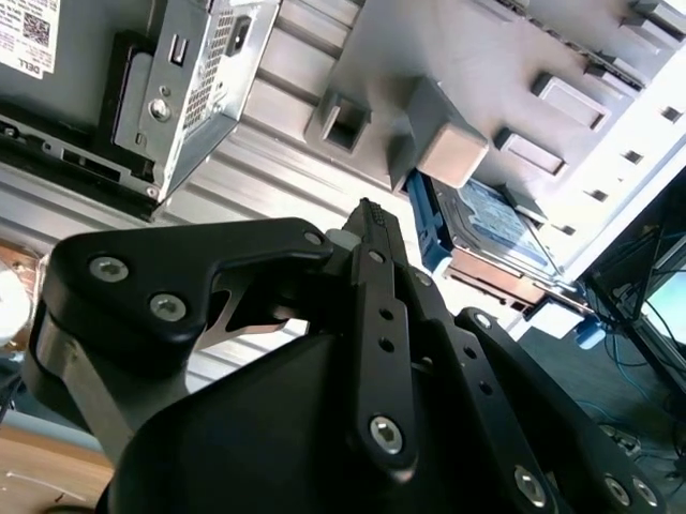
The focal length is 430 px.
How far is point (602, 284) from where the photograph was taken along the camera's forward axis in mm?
1260

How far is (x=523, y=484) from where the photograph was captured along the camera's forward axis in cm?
6.4

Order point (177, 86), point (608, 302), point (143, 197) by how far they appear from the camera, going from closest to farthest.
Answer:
point (177, 86) < point (143, 197) < point (608, 302)

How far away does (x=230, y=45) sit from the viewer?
275 millimetres

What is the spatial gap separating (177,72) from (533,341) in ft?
5.28

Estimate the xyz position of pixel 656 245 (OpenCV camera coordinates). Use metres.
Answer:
(0.830, -0.023, 1.105)

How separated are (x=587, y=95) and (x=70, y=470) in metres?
1.05

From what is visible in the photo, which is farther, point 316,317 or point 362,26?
point 362,26

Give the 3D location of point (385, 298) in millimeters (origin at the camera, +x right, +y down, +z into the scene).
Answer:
(10, 10, 99)

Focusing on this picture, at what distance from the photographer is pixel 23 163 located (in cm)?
19.7

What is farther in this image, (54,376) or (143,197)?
(143,197)

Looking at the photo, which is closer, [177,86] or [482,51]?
[177,86]

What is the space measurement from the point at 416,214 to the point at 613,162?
20.3cm

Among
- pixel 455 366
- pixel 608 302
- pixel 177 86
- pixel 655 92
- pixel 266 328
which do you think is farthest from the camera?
pixel 608 302

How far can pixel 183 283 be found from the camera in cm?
7.9

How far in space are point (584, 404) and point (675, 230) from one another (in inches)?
35.24

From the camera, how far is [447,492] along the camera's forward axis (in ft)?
0.22

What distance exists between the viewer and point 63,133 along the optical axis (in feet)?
0.64

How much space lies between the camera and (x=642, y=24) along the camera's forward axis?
27.8 centimetres

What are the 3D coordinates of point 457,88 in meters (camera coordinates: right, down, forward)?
(0.089, -0.128, 0.324)

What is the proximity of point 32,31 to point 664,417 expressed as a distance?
2.23 meters

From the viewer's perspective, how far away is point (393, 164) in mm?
354
